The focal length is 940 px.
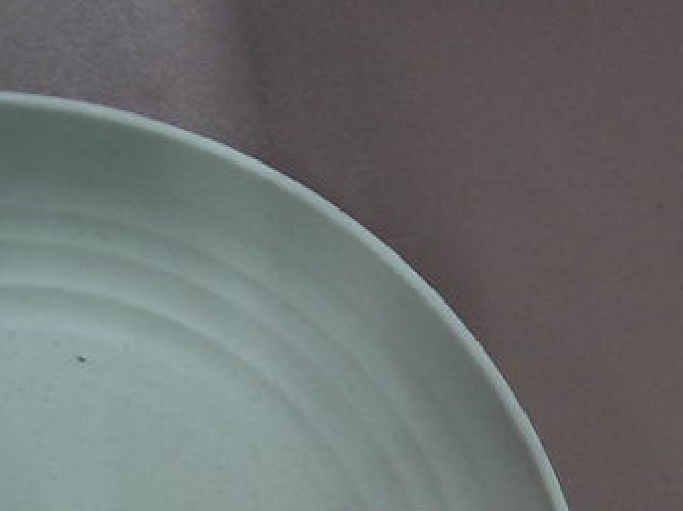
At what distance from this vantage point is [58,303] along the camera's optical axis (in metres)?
0.193

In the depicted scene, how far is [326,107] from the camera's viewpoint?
224 millimetres

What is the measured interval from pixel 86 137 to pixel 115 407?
5.5 centimetres

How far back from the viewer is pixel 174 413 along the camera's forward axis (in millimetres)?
195

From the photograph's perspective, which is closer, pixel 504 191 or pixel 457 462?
pixel 457 462

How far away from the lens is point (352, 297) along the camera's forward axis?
7.71 inches

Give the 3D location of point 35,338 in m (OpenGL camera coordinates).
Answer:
(-0.063, -0.017, -0.192)

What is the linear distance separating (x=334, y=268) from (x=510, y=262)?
5.2 centimetres

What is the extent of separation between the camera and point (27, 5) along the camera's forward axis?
0.212 meters

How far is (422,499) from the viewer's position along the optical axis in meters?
0.196

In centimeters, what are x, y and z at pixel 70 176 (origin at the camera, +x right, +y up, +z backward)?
(-5.5, 1.6, -19.0)

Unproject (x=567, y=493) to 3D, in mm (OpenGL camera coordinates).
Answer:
(53, -55, -217)

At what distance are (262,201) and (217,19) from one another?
0.176 ft

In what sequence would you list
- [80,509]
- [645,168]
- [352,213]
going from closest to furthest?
1. [80,509]
2. [352,213]
3. [645,168]

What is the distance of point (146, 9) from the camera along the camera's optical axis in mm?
218

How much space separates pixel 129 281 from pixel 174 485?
0.143 ft

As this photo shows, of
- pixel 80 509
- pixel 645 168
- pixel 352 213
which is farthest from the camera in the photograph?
pixel 645 168

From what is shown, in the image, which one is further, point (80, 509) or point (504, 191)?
point (504, 191)

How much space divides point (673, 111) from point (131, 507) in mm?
164

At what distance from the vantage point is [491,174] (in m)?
0.230

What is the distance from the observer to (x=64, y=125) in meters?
0.187

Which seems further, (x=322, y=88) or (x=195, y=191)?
(x=322, y=88)

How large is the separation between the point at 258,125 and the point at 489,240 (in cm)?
6.1
